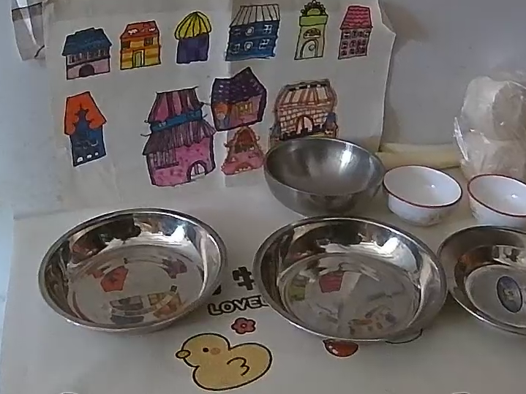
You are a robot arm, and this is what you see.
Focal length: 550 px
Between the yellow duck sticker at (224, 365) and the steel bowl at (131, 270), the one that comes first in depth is the yellow duck sticker.
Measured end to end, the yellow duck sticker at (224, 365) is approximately 7.1 cm.
